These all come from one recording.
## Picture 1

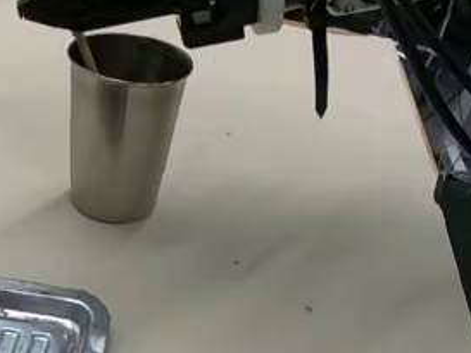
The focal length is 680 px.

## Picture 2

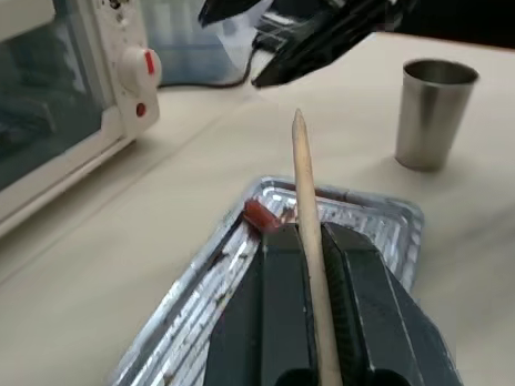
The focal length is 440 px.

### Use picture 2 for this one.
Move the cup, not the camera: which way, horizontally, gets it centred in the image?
left

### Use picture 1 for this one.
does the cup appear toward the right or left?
left

